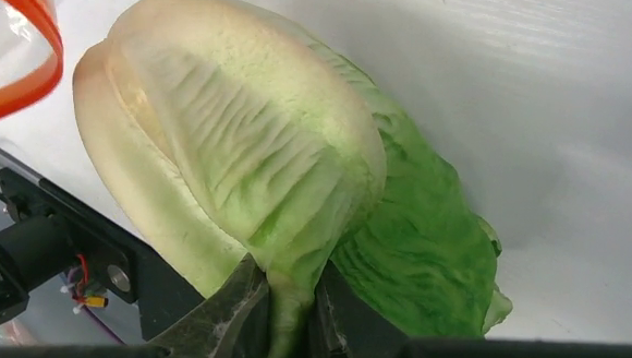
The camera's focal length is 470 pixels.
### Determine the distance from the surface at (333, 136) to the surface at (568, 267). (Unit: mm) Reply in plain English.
The surface at (333, 136) and the surface at (568, 267) sit about 148 millimeters from each other.

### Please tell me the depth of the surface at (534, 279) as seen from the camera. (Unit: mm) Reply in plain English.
The scene depth at the surface at (534, 279) is 224 millimeters.

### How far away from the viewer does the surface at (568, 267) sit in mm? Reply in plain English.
The surface at (568, 267) sits 213 millimeters from the camera.

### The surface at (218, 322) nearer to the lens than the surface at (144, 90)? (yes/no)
yes

